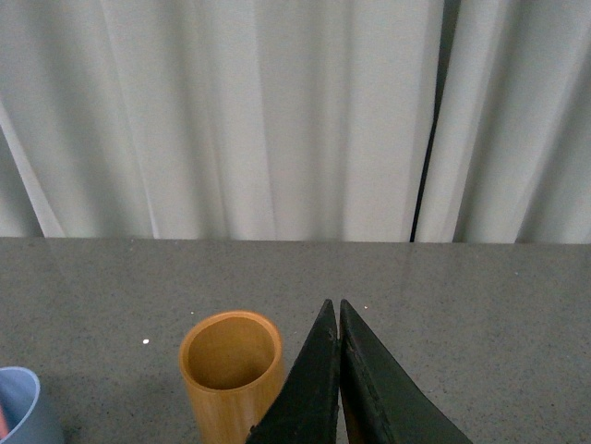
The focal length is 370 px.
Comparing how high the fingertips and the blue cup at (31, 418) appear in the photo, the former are higher.
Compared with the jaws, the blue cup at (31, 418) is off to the left.
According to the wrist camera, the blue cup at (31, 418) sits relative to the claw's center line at 17cm down.
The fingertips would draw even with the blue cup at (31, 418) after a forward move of 8cm.
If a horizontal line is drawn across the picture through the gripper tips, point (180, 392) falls below it.
